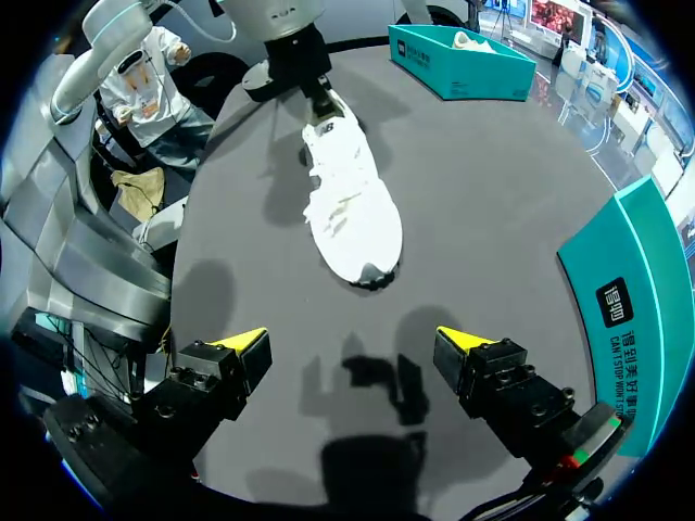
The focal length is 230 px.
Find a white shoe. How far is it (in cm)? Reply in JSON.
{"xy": [351, 214], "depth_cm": 24.8}
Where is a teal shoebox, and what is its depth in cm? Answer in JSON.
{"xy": [459, 75], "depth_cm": 36.2}
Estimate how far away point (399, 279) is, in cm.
26.6
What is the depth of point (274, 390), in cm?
22.5
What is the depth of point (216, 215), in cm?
36.2
